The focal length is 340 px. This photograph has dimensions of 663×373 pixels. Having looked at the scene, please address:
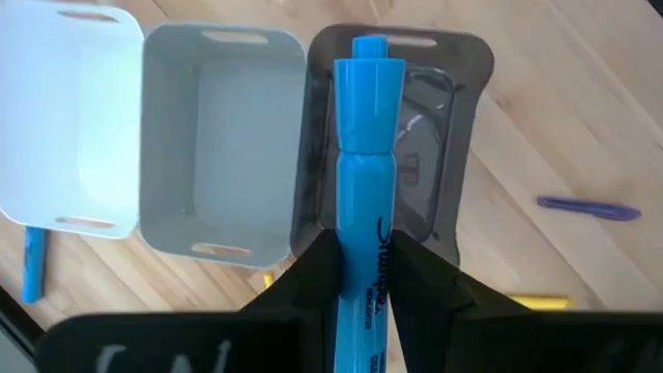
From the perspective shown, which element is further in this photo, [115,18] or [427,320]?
[115,18]

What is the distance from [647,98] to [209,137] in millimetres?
427

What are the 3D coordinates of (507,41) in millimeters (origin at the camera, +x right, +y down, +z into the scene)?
(163, -139, 313)

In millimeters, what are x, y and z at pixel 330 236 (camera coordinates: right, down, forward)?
(-1, 14, 99)

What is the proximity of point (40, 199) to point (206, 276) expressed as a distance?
0.178 meters

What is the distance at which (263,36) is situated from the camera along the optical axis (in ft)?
0.906

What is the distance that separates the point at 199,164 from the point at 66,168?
0.147 meters

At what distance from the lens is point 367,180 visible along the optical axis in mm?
87

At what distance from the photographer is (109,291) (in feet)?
1.318

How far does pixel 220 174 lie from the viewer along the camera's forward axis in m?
0.361

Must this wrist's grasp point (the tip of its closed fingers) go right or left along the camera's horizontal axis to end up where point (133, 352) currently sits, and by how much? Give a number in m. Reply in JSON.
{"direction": "left", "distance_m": 0.032}

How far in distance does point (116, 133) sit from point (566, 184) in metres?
0.473

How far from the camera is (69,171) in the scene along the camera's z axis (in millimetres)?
369

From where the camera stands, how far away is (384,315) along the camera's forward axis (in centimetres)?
9.7

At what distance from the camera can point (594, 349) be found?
3.6cm

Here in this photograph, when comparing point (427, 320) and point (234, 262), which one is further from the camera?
point (234, 262)

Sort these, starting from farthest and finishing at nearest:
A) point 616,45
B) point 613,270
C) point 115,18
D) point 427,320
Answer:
point 613,270, point 616,45, point 115,18, point 427,320

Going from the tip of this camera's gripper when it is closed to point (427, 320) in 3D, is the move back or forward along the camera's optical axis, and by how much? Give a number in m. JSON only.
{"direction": "back", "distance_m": 0.041}

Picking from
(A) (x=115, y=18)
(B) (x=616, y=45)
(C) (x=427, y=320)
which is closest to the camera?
(C) (x=427, y=320)

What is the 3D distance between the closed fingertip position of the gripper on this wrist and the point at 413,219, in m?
0.245

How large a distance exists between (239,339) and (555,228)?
14.79 inches

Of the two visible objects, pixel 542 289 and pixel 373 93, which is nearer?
pixel 373 93

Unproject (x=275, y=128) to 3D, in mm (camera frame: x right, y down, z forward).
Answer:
(-61, -63, 347)

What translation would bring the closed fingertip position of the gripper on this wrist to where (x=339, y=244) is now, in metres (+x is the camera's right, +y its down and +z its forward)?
(-0.009, -0.004, -0.015)

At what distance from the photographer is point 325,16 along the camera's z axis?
329 mm

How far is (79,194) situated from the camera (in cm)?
37.6

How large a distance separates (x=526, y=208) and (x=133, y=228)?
1.219 ft
